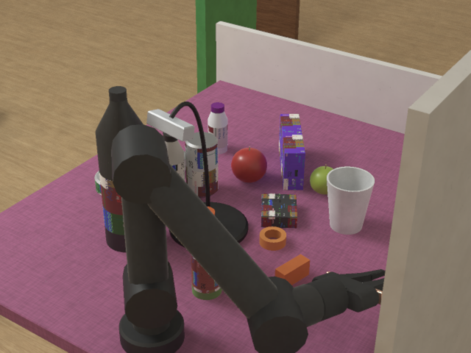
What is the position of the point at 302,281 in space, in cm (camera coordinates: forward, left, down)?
(136.1, -11.9, 18.5)

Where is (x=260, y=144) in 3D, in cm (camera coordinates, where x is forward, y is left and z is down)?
(177.9, -5.7, -7.4)

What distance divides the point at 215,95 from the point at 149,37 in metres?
2.475

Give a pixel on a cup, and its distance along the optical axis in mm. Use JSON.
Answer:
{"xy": [348, 202], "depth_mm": 1431}

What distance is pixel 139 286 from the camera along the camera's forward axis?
113.8 cm

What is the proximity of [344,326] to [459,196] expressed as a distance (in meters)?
0.454

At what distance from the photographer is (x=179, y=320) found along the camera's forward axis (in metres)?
1.222

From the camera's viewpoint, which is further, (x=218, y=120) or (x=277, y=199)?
(x=218, y=120)

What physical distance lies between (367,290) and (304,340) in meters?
0.138

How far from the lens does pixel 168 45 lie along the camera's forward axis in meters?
4.265

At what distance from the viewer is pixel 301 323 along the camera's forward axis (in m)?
1.052

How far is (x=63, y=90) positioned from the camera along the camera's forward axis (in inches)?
148.65

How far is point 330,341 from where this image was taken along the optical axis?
123.4 cm

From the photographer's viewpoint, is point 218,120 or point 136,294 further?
point 218,120

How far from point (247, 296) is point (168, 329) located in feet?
0.662

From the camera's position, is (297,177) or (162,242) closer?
(162,242)

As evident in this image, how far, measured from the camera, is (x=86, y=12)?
4.715 metres

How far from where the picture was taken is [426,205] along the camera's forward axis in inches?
30.10

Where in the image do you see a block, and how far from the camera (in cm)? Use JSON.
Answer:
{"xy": [294, 269], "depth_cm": 133.7}
